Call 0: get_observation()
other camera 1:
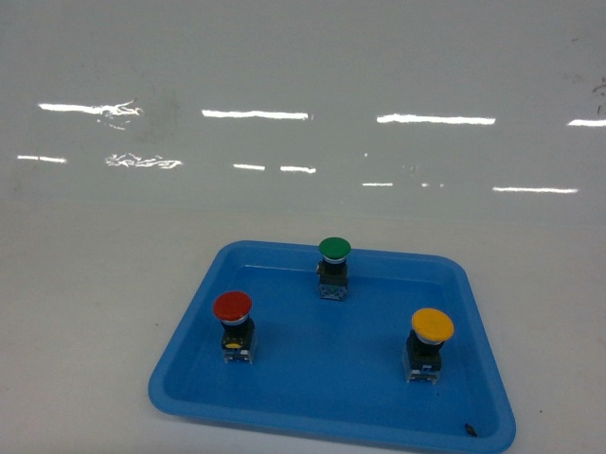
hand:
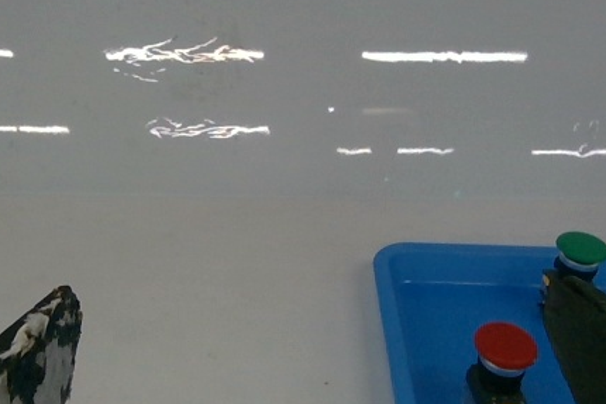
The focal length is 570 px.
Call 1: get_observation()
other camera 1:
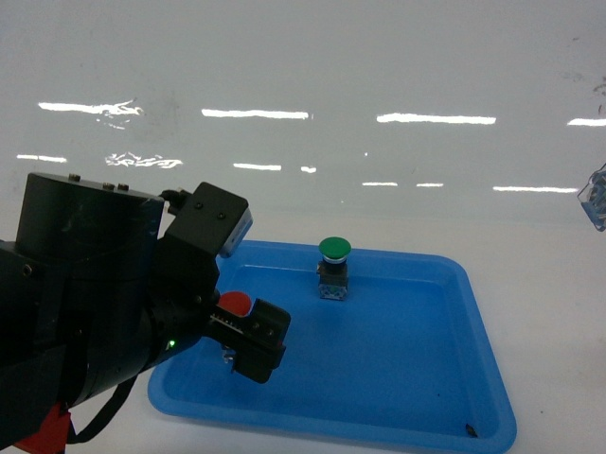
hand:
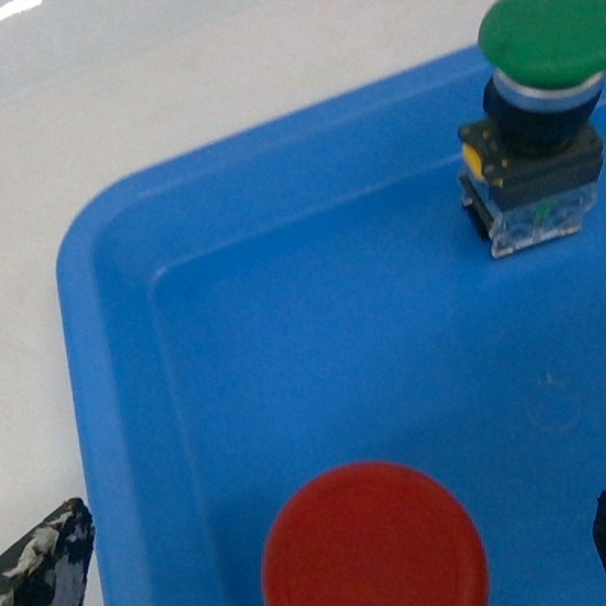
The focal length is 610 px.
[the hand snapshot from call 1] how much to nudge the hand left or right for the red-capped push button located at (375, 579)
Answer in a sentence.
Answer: The TCP must translate sideways to align with the red-capped push button located at (375, 579), by 0.5 cm right.
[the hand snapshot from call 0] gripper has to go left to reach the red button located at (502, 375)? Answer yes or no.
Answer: no
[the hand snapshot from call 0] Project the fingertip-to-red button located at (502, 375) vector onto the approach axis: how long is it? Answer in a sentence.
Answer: The fingertips would draw even with the red button located at (502, 375) after a forward move of 16.0 cm.
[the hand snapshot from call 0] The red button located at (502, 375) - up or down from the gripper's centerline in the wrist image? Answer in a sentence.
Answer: To point straight at the red button located at (502, 375), the robot's hand shifts in its camera picture down.
